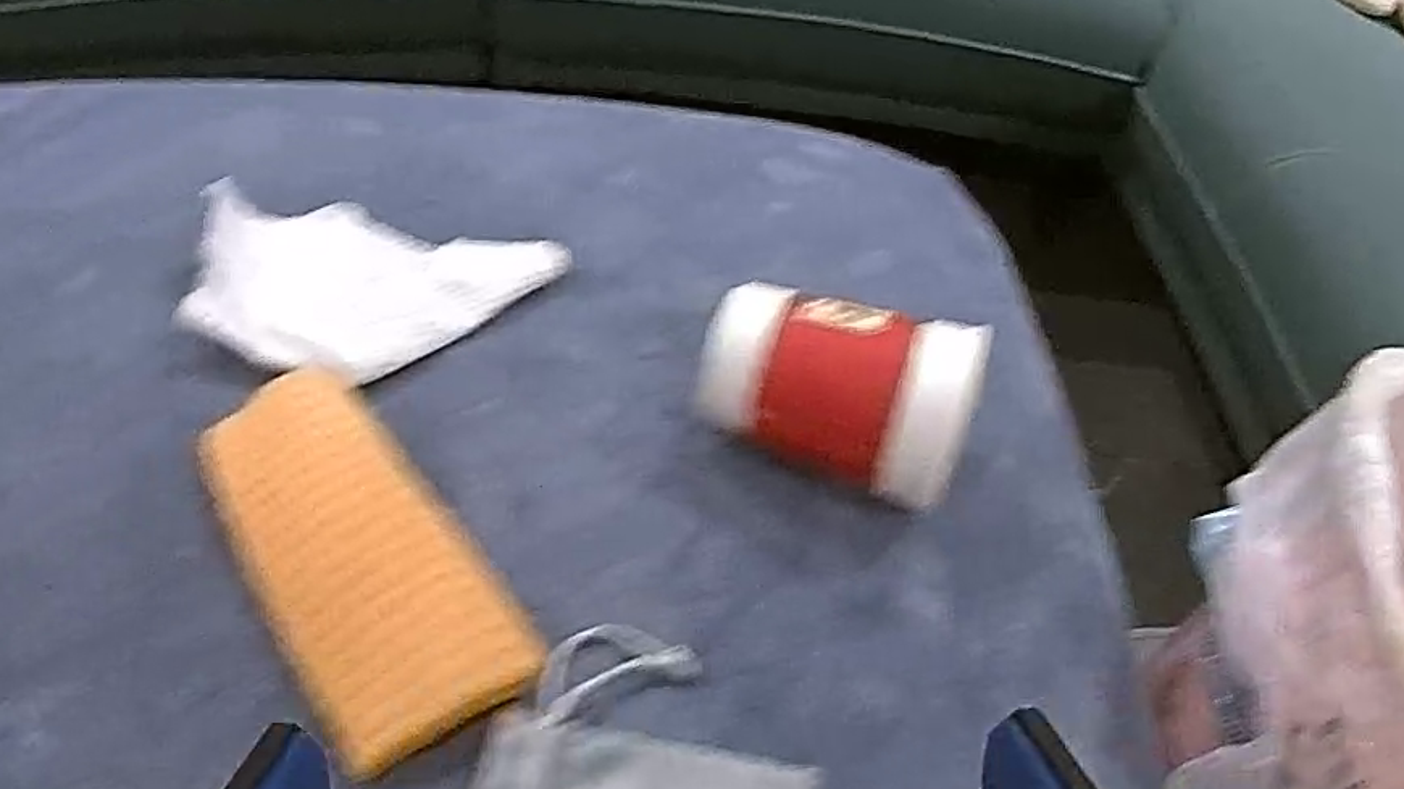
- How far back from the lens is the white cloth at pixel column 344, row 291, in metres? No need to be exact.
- Estimated at 0.37m.
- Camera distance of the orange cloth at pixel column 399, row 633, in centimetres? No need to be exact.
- Depth: 28cm.
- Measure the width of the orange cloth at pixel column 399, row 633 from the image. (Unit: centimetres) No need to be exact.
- Around 7cm, I'd say.
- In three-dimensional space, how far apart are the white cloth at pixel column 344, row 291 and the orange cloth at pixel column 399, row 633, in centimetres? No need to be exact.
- I get 15cm.
